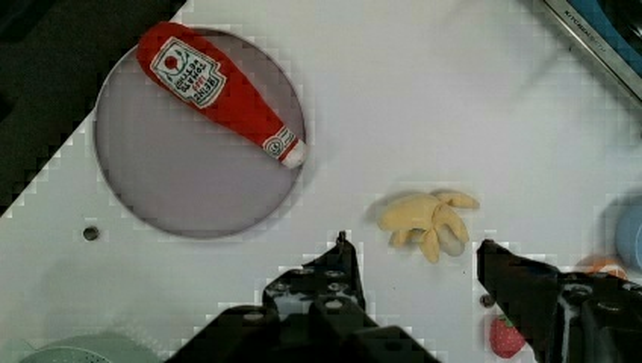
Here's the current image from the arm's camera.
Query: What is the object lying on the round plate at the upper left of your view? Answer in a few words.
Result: A toy ketchup bottle
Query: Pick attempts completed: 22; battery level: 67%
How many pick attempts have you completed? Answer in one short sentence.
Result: I have completed 22 pick attempts.
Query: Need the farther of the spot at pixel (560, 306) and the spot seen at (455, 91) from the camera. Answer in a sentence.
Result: Given the spot at pixel (560, 306) and the spot seen at (455, 91), the farther one from the lens is the spot seen at (455, 91).
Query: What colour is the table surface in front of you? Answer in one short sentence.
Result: The table surface is white.
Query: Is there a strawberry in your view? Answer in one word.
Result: Yes
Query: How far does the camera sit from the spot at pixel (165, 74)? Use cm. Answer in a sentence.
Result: From the viewpoint of this photo, the spot at pixel (165, 74) is 48.4 centimeters away.
